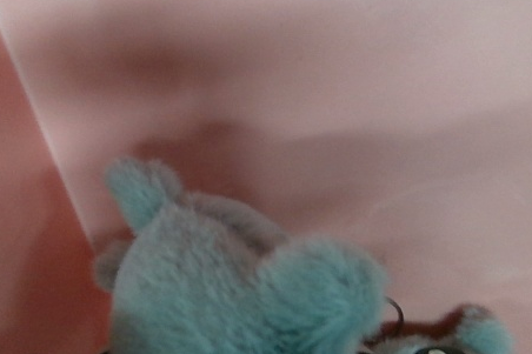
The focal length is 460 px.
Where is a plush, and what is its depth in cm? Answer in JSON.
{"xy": [240, 319], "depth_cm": 9.7}
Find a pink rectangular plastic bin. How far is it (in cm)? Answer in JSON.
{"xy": [381, 57], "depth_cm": 15.2}
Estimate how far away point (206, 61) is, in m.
0.156
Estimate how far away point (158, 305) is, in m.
0.101
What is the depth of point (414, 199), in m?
0.170
